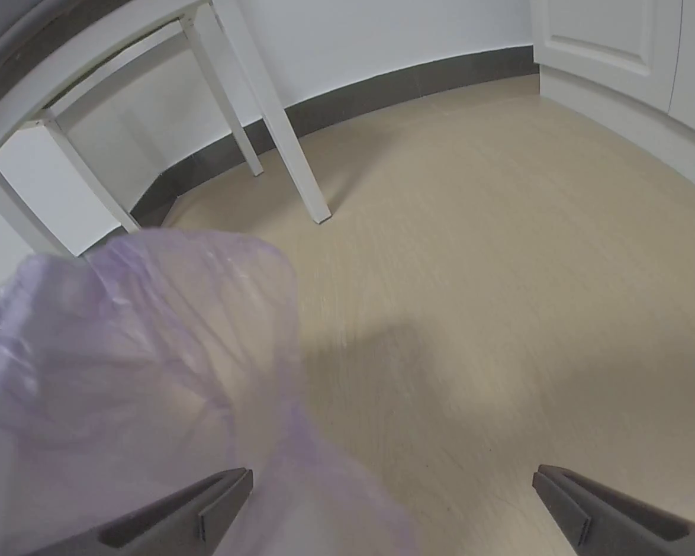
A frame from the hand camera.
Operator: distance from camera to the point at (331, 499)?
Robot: approximately 7.8 inches
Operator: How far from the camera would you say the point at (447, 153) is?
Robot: approximately 20.8 inches
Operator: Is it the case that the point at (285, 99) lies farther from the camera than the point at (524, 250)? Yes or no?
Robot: yes
